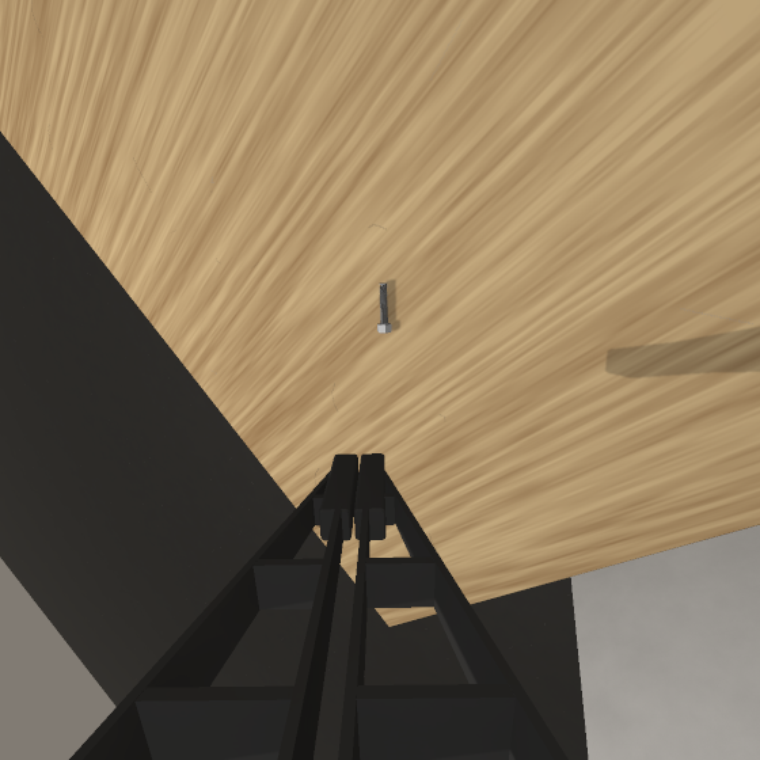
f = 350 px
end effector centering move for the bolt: Right: 1cm / up: 5cm.
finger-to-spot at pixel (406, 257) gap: 12cm.
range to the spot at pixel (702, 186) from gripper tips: 18cm.
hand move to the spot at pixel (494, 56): Right: 6cm / up: 16cm / forward: 7cm.
